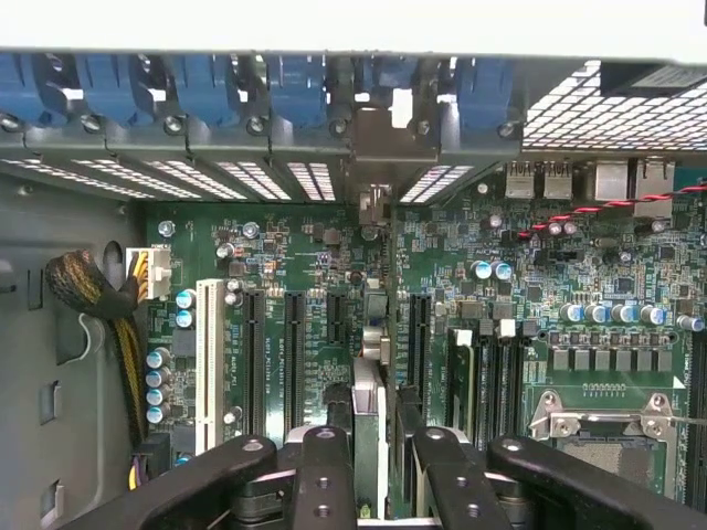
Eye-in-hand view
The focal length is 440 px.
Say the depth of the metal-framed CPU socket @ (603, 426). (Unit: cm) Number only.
21.7
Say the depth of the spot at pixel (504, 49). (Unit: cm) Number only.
6.5
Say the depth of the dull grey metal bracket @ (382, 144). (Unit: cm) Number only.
10.9
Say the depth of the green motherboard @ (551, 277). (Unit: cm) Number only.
21.7
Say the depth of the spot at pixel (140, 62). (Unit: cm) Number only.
9.4
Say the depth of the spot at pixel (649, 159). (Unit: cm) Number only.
18.6
